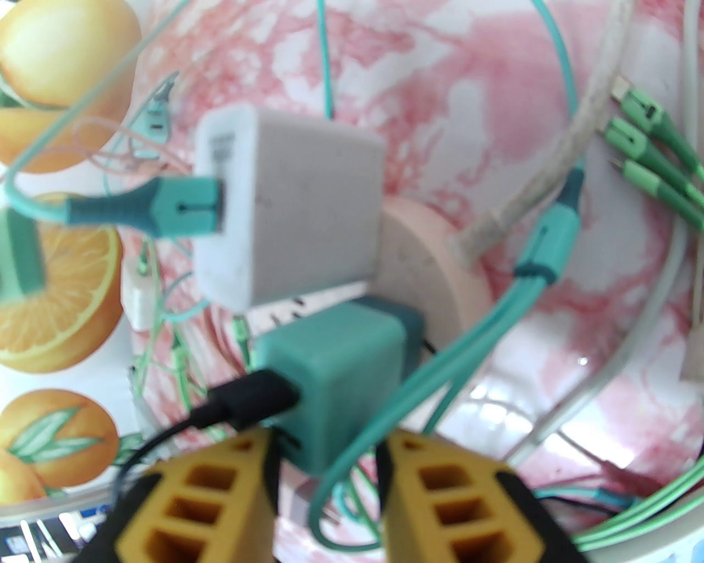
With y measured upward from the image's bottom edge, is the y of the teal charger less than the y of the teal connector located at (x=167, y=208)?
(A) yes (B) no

A

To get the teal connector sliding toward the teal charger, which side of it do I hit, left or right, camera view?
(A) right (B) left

B

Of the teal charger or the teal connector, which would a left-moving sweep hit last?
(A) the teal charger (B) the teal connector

B

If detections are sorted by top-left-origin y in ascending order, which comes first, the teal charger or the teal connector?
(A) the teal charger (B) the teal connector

B

